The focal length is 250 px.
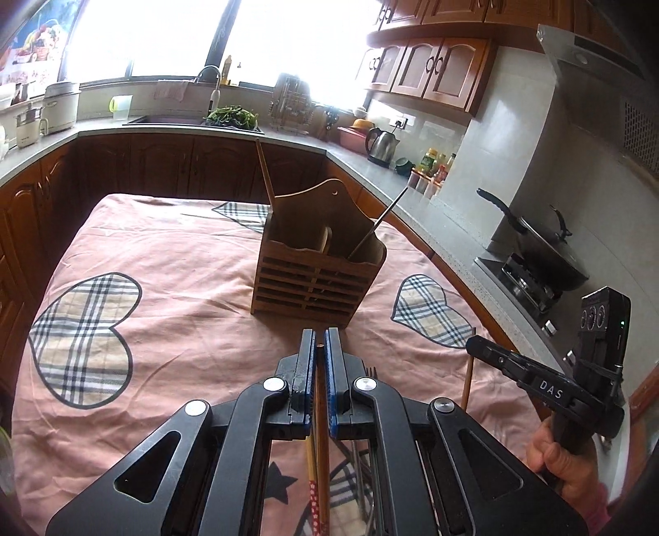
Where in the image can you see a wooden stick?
(264, 169)

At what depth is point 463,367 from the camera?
35.9 cm

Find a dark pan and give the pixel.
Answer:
(548, 256)

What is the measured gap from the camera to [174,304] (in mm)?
296

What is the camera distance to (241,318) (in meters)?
0.323

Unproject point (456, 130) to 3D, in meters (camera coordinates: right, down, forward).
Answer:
(0.773, -0.779, 1.104)

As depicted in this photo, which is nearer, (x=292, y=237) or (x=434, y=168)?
(x=292, y=237)

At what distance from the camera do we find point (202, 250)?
0.401 metres

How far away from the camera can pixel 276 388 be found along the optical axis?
0.078m

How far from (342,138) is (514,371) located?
5.990ft

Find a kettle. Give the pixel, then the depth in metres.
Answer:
[381, 144], 1.399 metres

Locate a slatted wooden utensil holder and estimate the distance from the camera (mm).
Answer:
(317, 280), 314 mm

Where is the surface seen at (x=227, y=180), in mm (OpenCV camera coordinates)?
(-484, -485, 1256)

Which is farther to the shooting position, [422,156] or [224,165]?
[422,156]

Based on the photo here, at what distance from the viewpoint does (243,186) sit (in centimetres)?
130.9

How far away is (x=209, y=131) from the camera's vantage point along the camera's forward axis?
1041mm

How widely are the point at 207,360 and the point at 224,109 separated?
4.978 feet

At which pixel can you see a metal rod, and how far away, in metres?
[379,220], 0.335 metres

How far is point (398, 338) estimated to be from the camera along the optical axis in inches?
15.01

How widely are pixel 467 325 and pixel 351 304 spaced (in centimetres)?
29.8

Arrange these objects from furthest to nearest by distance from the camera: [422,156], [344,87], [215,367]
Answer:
[344,87] > [422,156] > [215,367]

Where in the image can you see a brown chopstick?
(322, 474)

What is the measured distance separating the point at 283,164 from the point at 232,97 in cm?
71.5
